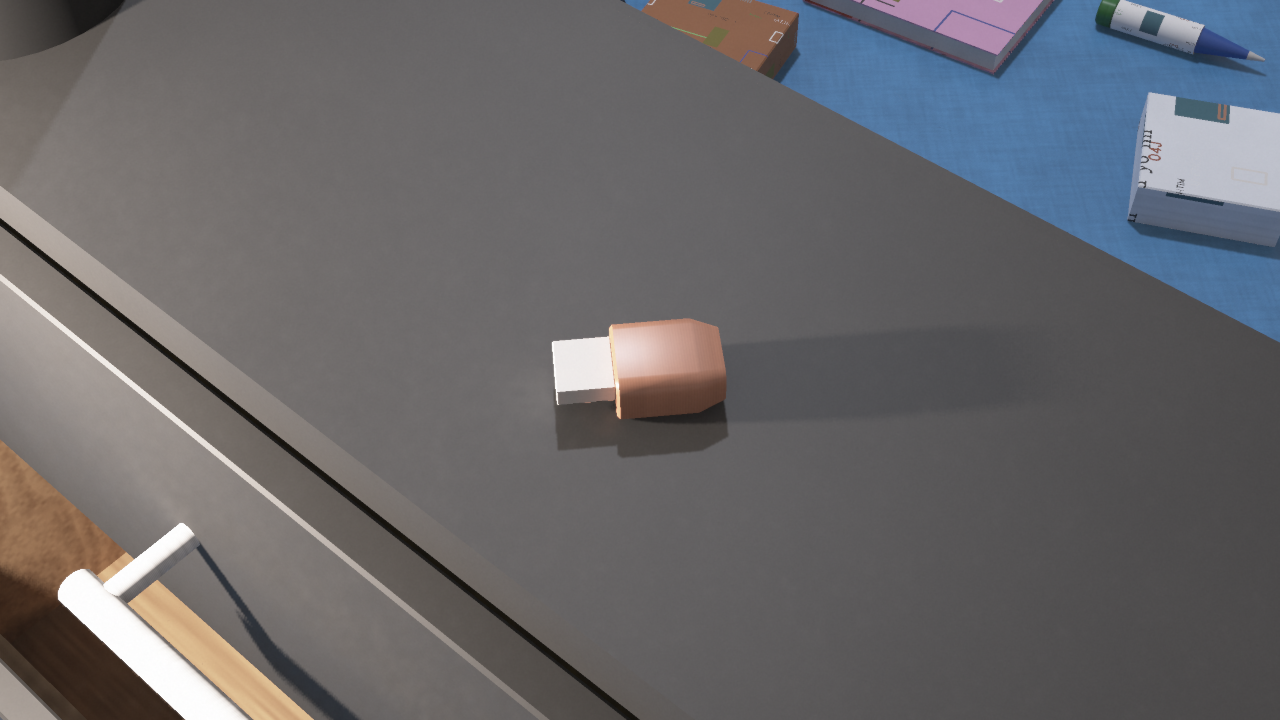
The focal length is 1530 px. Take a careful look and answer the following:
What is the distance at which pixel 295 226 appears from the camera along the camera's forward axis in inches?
14.53

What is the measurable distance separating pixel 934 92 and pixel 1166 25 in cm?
14.7

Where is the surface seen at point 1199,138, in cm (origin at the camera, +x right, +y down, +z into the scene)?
(30.3, -12.0, 82.7)

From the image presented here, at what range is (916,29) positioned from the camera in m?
0.919

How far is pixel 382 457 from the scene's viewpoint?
0.324 m

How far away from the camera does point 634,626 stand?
0.296 m

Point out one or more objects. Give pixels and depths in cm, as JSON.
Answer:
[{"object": "marker", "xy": [1168, 30], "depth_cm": 90.7}]

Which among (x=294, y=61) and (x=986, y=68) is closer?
(x=294, y=61)

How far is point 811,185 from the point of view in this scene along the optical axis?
376mm

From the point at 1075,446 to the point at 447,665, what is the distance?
0.141 metres

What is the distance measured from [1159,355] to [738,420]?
9.6cm

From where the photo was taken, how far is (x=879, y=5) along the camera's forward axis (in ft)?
3.039

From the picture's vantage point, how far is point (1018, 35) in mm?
921

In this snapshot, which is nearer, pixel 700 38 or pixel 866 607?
pixel 866 607

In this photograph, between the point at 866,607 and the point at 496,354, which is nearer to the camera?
the point at 866,607

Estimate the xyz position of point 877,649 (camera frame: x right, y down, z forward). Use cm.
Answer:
(4.5, 5.5, 29.2)

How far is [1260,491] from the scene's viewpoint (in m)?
0.314

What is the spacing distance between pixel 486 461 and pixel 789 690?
0.266 ft
